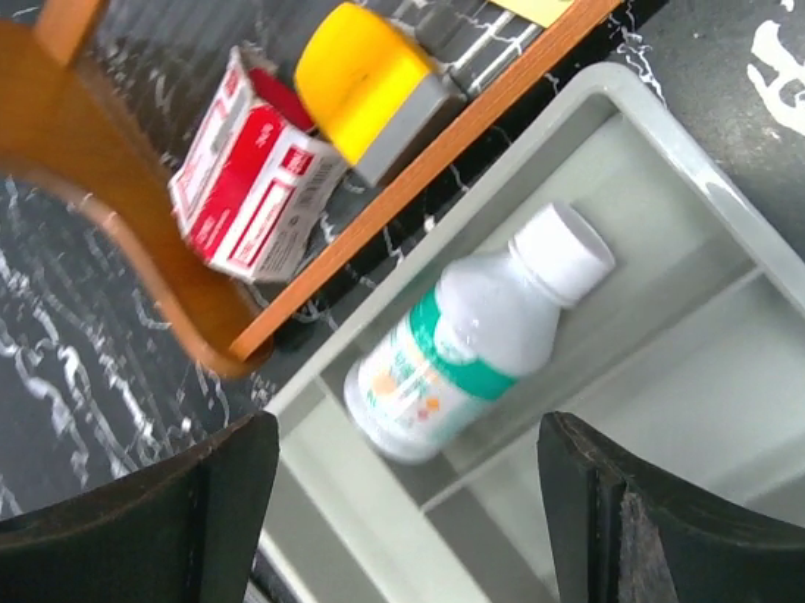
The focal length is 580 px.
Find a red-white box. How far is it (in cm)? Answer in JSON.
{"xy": [253, 184], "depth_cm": 21.3}
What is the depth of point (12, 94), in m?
0.24
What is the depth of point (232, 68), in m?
0.22
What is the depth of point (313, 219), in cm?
23.9
